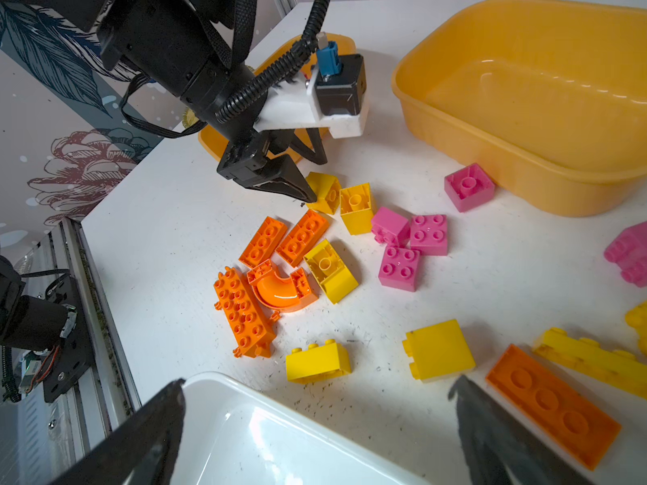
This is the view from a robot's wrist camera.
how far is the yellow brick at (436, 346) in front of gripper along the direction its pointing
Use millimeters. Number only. 81
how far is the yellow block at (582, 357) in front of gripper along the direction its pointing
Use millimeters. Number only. 55
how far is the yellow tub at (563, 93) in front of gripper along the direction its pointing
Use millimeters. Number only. 253
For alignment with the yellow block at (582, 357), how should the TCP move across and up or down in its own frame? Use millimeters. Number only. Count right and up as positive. [+162, -49]
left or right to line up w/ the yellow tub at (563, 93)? right
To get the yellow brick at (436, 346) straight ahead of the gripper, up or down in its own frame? down
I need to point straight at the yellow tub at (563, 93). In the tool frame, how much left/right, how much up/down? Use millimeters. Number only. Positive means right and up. [+257, +86]
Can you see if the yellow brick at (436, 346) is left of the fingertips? No
